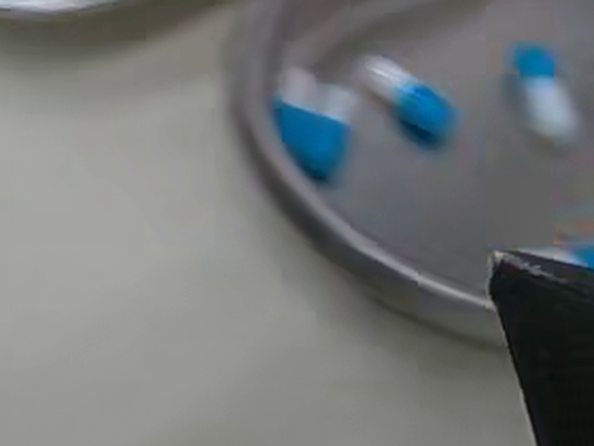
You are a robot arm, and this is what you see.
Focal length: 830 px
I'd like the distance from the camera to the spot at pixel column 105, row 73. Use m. 0.181 metres
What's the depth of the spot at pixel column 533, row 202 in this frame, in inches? 6.6 inches
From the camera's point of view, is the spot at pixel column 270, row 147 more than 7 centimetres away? yes
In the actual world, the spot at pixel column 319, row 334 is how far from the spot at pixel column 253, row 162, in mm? 33 millimetres
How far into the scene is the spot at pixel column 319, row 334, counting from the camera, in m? 0.150 metres
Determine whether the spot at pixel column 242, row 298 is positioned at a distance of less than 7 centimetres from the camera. no
